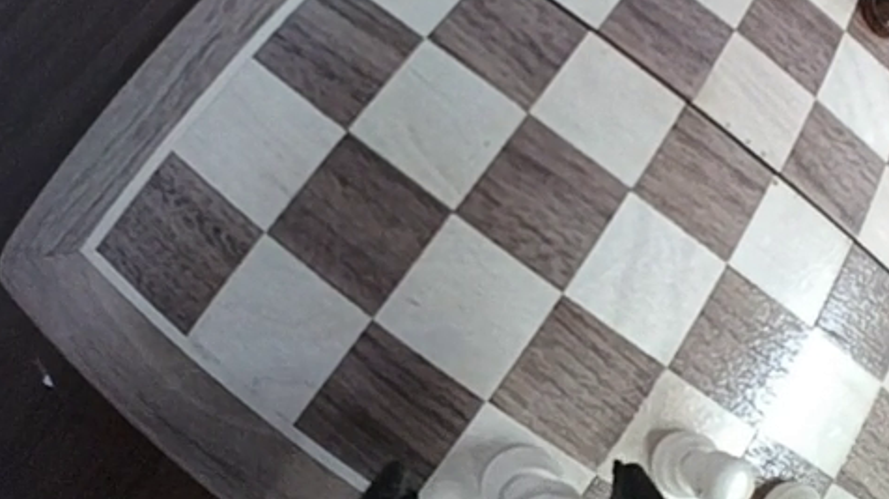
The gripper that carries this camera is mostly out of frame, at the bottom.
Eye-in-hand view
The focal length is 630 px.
How far am I from the board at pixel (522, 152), measured at the fingertips?
Answer:
About 7.7 cm straight-line.
